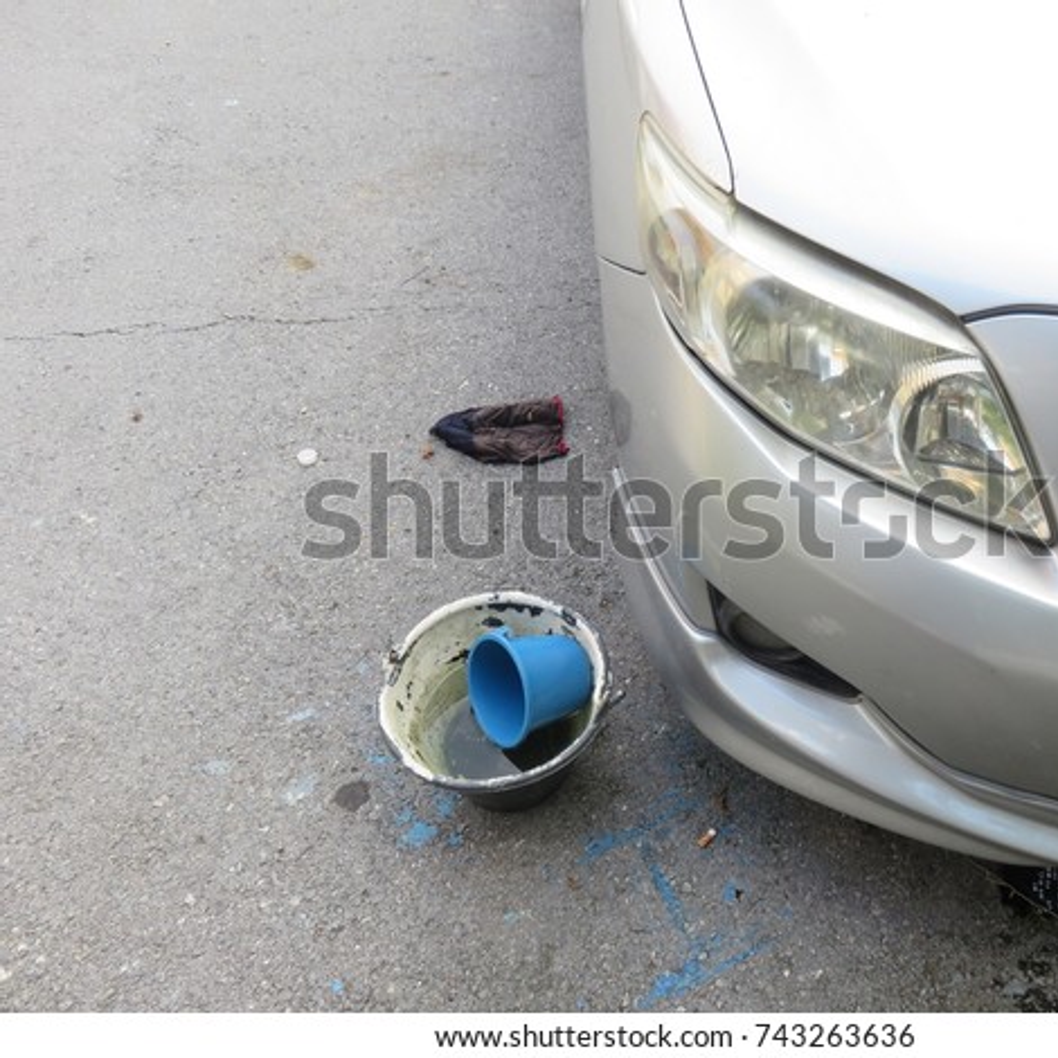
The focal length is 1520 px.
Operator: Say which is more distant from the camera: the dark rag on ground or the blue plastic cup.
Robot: dark rag on ground
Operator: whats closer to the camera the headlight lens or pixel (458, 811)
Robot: headlight lens
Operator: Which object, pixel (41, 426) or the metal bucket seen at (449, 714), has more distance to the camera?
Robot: pixel (41, 426)
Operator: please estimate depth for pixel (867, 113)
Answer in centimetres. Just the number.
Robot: 161
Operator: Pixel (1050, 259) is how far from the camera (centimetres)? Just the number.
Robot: 151
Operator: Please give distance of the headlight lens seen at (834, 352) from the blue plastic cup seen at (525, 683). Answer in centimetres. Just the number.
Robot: 65
